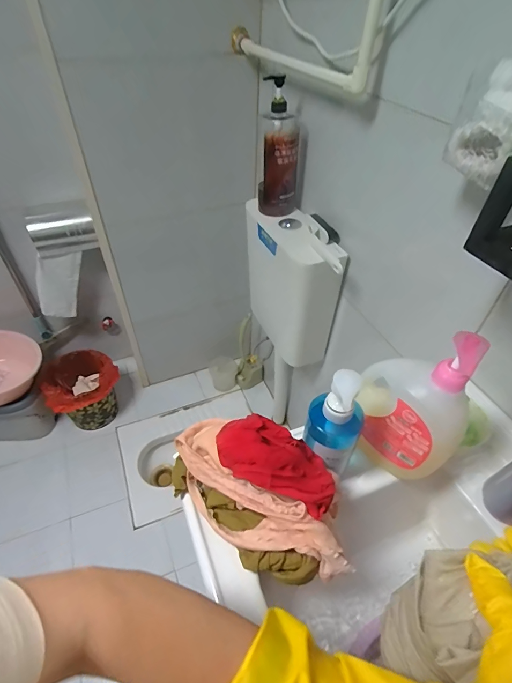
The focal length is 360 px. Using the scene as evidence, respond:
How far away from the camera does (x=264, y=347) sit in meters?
1.45

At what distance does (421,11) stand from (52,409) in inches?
61.65

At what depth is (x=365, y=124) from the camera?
725 millimetres

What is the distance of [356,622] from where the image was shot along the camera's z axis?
0.51 metres

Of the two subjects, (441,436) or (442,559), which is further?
(441,436)

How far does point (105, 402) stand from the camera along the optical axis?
1.52 meters

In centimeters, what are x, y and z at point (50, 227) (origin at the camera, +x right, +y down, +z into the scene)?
(-74.0, -40.8, 131.4)

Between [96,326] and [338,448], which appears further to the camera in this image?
[96,326]

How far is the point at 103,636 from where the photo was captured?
0.764ft

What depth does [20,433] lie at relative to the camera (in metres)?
1.54

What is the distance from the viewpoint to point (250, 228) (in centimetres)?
102.6

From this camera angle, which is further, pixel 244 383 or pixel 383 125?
pixel 244 383

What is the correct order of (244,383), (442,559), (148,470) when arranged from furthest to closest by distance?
(244,383) > (148,470) > (442,559)

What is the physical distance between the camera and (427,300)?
0.93 metres

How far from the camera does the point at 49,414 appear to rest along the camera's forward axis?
1502mm

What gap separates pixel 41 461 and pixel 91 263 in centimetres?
86.6

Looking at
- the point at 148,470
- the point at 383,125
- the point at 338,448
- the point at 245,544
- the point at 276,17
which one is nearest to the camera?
the point at 245,544

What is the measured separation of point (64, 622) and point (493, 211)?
1.721 ft

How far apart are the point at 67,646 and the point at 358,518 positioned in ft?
1.47

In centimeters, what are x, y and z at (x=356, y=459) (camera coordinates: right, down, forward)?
(14.8, 17.3, 52.8)

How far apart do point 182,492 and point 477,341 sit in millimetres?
399

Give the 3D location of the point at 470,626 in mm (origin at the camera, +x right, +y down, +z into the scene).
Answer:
(147, 196, 244)

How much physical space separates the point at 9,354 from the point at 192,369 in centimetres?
79.5
